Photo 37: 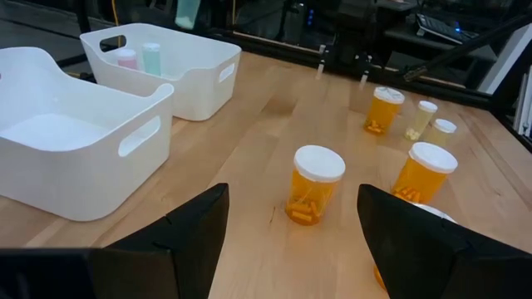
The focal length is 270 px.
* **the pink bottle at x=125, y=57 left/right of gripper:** left
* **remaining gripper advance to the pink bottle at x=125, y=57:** 30 cm
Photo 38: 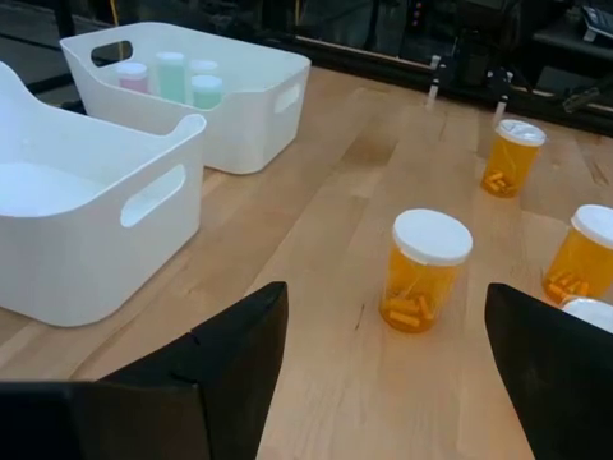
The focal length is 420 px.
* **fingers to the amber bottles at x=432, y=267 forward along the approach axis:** 11 cm
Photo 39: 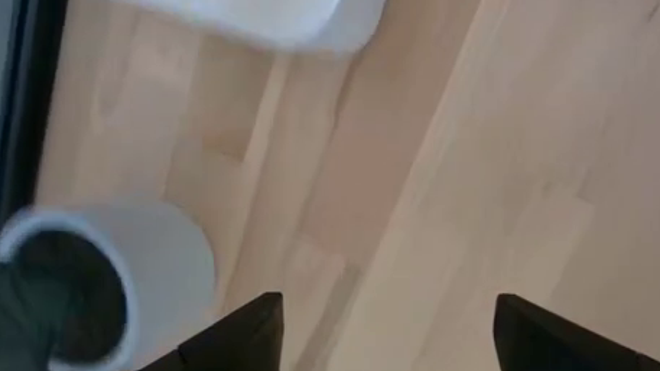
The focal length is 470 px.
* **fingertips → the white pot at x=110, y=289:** 19 cm
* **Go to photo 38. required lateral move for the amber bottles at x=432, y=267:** right
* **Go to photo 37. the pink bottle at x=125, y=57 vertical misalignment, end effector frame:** 5 cm up
